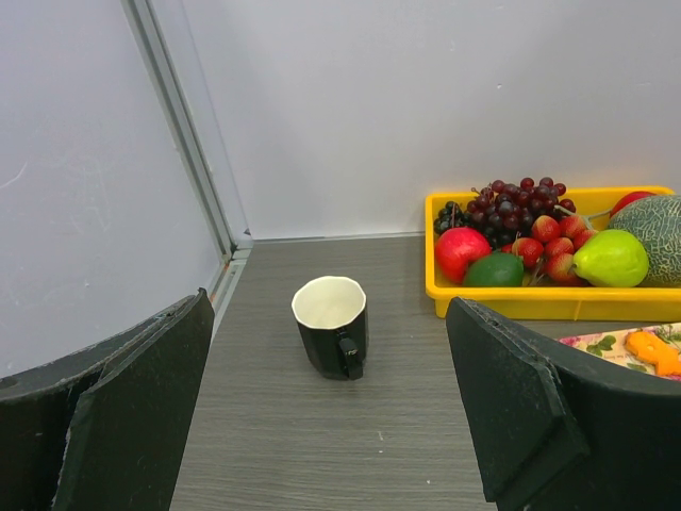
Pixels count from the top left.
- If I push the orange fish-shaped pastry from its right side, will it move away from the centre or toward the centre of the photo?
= toward the centre
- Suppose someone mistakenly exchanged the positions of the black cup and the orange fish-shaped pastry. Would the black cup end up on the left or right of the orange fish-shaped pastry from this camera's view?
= right
